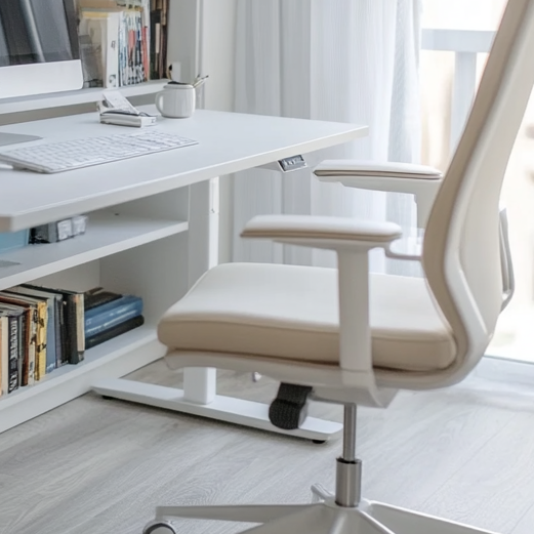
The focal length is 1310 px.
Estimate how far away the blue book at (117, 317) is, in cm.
347.7
